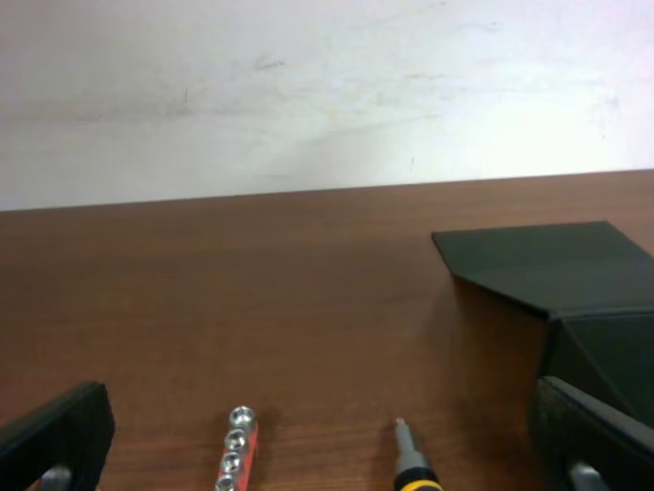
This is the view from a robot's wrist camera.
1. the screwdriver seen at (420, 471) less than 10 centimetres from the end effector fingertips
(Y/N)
N
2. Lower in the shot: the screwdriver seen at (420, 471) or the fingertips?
the screwdriver seen at (420, 471)
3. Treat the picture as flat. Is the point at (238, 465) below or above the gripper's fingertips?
below
